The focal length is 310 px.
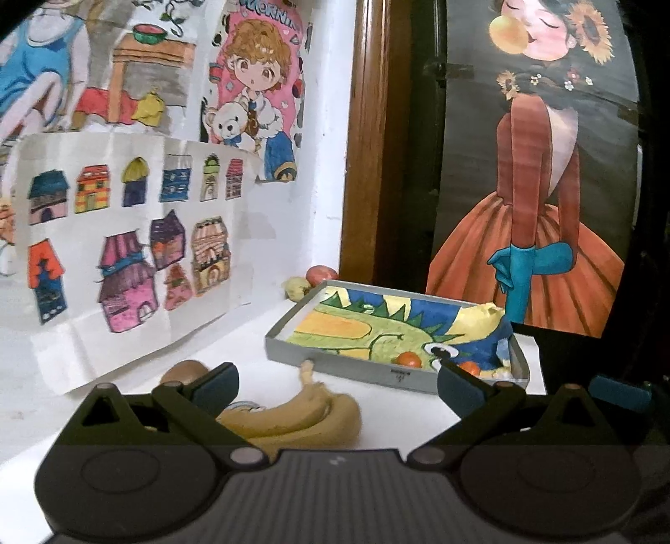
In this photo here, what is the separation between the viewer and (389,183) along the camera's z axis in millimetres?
662

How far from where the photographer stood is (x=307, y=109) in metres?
0.55

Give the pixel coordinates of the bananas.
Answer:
(293, 419)

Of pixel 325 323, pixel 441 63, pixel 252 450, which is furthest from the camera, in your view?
pixel 441 63

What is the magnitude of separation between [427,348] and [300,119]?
0.48m

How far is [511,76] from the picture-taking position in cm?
57.8

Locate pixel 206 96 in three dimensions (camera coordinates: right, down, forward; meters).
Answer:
(-0.176, -0.259, 0.327)

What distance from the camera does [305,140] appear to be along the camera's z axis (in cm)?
57.1

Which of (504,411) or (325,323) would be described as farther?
(325,323)

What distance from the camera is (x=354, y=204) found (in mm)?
637

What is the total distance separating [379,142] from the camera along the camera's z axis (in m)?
0.58

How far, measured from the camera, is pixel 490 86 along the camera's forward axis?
0.61 meters

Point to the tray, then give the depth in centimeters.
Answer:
(356,368), 37.6 centimeters

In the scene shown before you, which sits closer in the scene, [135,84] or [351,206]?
[135,84]

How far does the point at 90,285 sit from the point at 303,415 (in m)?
0.26

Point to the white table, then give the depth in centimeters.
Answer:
(398, 414), 33.0 centimeters

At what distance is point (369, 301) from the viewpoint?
1.981 ft

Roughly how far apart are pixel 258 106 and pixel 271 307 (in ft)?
1.19

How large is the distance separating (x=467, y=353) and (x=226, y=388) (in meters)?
0.41

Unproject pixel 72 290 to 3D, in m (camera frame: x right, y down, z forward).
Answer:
(-0.271, 0.000, 0.230)
